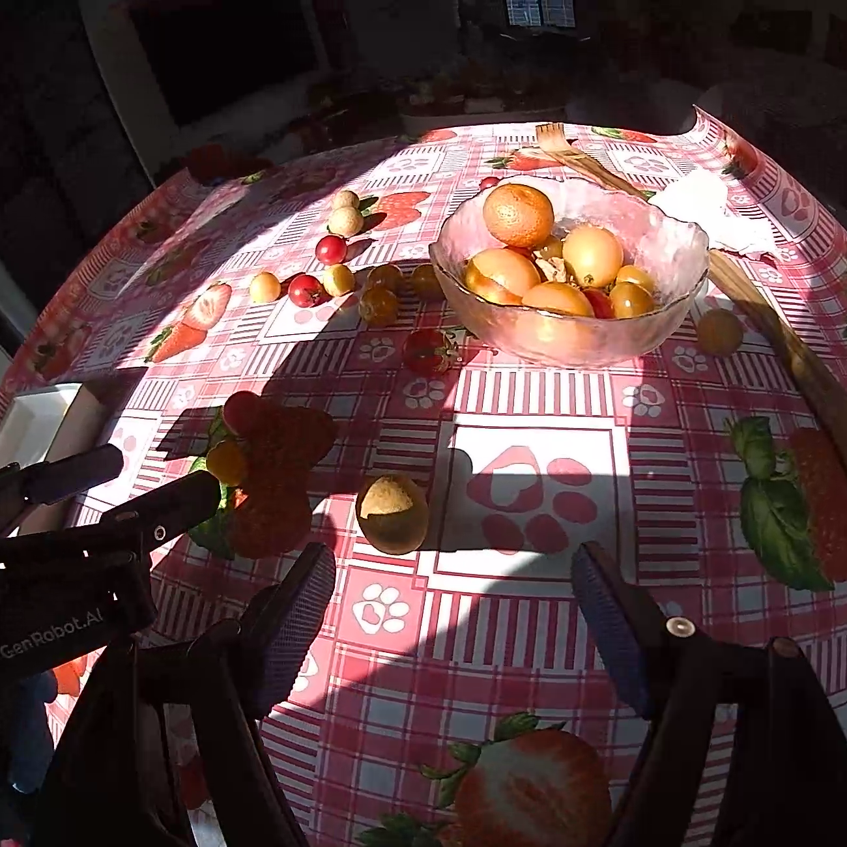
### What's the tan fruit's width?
Close to 2.4cm.

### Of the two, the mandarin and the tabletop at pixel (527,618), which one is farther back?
the mandarin

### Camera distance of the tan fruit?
About 12.6cm.

